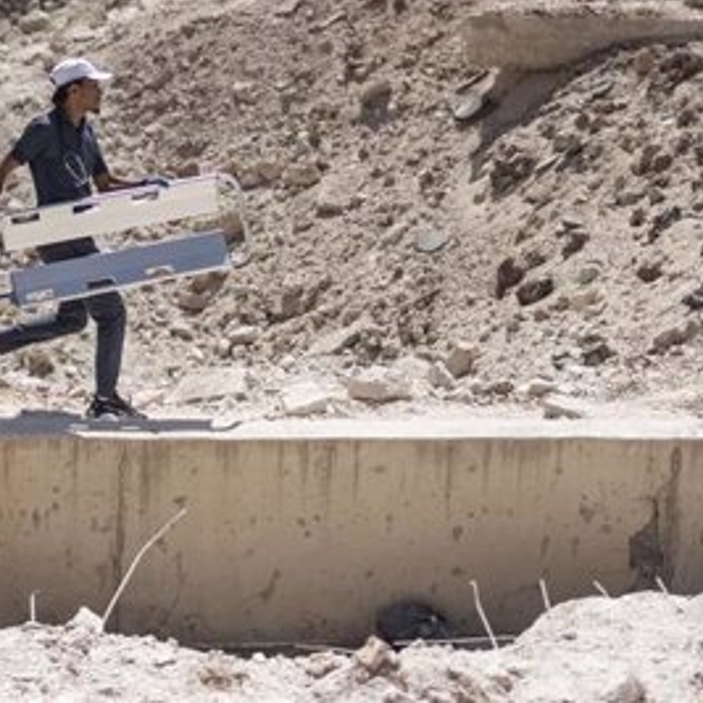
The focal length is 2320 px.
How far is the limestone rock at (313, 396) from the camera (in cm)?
829.7
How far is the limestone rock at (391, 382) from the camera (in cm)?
847.7
